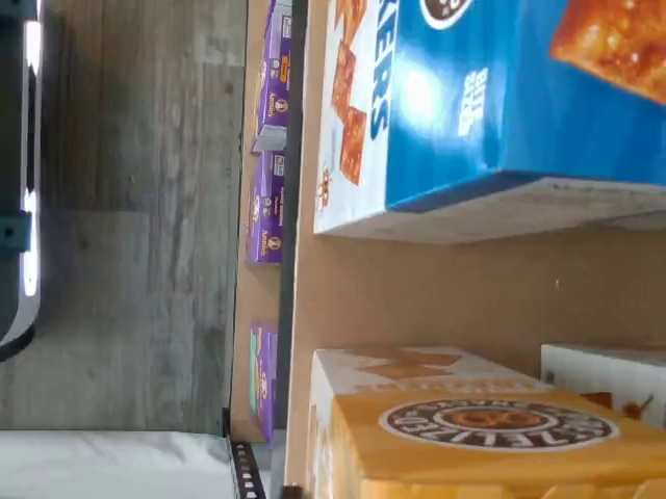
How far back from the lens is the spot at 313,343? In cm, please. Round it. About 32 cm.
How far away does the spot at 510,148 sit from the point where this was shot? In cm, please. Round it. About 12 cm.
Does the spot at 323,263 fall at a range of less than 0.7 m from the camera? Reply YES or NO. YES.
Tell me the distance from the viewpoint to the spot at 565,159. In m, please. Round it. About 0.12 m.
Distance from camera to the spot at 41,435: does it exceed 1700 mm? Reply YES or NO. NO.
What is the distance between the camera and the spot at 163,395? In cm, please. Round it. About 100 cm.
